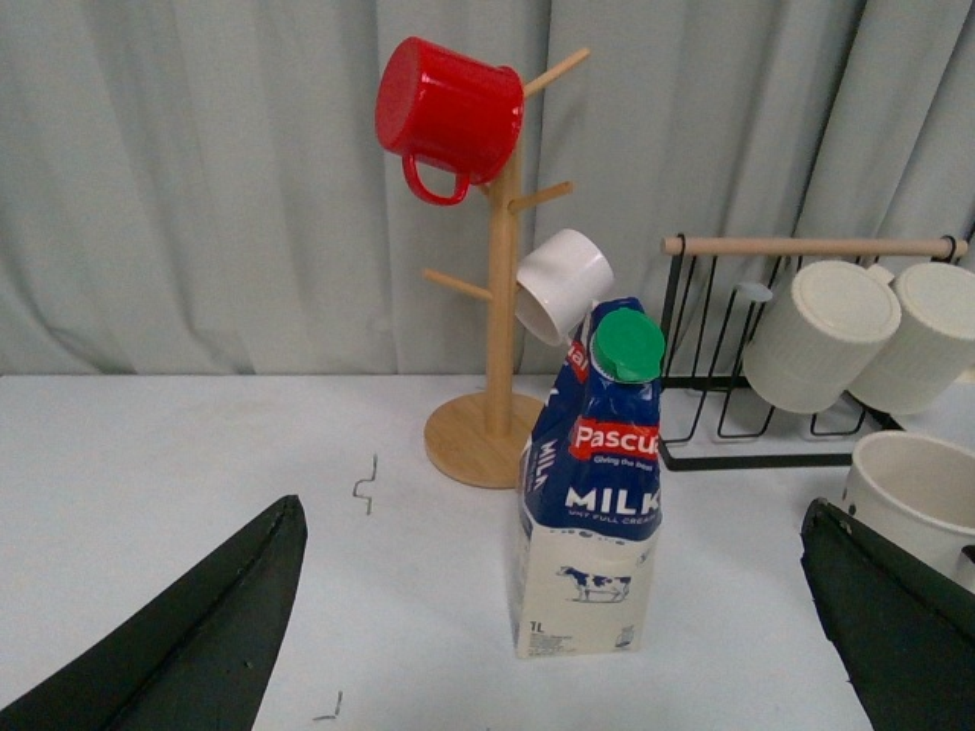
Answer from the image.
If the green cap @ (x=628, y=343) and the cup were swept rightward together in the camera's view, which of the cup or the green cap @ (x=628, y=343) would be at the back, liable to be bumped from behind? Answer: The cup
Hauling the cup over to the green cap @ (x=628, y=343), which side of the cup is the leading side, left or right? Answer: Right
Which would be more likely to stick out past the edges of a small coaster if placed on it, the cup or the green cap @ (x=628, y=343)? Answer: The cup
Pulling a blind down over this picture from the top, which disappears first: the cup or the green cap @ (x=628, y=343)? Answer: The cup
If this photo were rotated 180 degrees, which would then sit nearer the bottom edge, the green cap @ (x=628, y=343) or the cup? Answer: The cup
